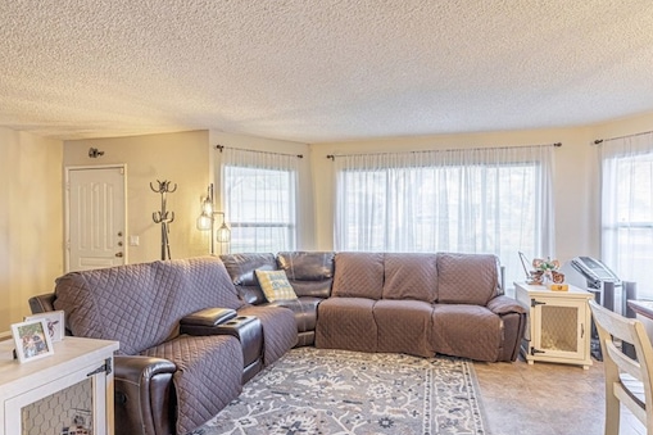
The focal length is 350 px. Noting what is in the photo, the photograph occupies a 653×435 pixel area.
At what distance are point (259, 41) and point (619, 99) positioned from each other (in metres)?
3.24

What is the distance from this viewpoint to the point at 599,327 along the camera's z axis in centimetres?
154

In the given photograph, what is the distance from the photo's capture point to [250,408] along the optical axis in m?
2.45

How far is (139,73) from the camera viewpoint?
9.11ft

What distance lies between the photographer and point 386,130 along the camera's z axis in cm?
432

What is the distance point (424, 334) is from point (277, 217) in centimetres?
249

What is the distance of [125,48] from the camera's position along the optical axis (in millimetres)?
2367

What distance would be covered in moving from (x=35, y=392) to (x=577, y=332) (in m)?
3.90

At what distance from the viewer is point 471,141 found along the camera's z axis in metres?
4.47

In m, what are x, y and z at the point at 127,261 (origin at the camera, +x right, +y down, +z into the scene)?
(-2.56, 0.57, 4.70)

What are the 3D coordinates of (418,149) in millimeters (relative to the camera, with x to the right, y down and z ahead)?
(1249, -903, 4657)

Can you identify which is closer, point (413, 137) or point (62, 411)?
point (62, 411)

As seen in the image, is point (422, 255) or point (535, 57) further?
point (422, 255)

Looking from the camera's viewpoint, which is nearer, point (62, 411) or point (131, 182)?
point (62, 411)

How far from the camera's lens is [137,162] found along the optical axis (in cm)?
475

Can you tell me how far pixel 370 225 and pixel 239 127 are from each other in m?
2.08

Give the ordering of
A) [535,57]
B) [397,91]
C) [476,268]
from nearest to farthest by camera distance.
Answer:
[535,57]
[397,91]
[476,268]

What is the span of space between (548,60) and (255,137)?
11.3 ft

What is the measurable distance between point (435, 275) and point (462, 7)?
2831 millimetres

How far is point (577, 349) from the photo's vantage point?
3.06 m

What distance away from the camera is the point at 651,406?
1.17 meters

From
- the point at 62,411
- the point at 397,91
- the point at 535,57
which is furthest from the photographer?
the point at 397,91

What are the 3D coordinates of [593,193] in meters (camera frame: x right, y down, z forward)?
(3.20, -0.29, 4.02)
